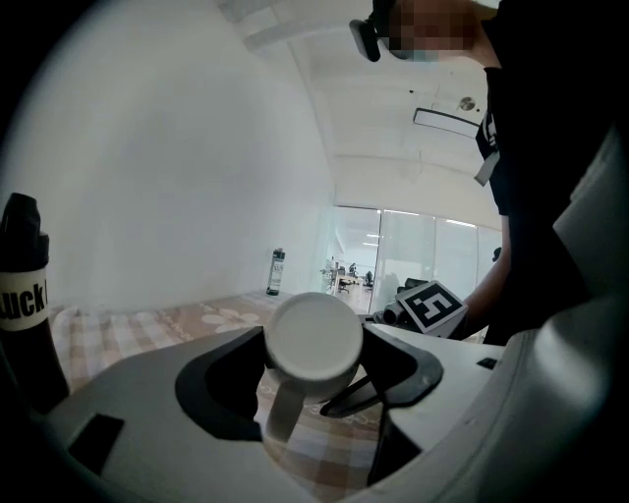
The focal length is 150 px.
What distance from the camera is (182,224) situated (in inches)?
14.36

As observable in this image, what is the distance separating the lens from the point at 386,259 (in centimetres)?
263.6

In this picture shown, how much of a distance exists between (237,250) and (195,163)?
38.1cm

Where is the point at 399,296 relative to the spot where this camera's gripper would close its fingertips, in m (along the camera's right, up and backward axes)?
(0.107, -0.007, -0.068)

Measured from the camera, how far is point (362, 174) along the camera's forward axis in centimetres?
257.2

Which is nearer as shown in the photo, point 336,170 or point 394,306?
point 394,306

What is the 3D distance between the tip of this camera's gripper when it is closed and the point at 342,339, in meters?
0.023

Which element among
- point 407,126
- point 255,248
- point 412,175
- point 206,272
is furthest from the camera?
point 412,175

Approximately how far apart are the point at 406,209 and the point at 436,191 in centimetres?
77.9

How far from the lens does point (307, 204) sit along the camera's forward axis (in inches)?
53.97

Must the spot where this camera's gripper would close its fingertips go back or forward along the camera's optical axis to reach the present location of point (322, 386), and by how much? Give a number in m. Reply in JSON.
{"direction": "back", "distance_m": 0.034}

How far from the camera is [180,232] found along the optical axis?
0.362 metres

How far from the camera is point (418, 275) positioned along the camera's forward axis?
2457mm

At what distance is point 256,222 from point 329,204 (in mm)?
1798

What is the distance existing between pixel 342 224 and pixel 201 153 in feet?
9.010

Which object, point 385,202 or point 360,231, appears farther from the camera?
point 360,231

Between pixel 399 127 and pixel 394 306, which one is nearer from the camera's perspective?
pixel 394 306

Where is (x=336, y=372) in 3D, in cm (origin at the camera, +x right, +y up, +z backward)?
(1.4, -7.6, -7.7)

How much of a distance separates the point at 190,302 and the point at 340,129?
9.366 ft

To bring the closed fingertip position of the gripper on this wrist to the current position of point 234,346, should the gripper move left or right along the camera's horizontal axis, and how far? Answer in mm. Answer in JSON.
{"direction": "left", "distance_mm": 52}

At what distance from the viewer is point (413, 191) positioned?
237.7 cm

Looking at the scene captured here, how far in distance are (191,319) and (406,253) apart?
9.978 ft

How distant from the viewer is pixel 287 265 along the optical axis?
113.2 centimetres

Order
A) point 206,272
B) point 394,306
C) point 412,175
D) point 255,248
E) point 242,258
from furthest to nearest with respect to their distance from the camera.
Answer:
point 412,175
point 255,248
point 242,258
point 206,272
point 394,306

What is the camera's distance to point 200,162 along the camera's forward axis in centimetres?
37.2

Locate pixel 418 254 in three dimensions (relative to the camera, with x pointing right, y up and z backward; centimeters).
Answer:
(197.3, -6.4, -246.5)

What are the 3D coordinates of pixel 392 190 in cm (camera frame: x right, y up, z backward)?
(147.8, 115.6, -247.2)
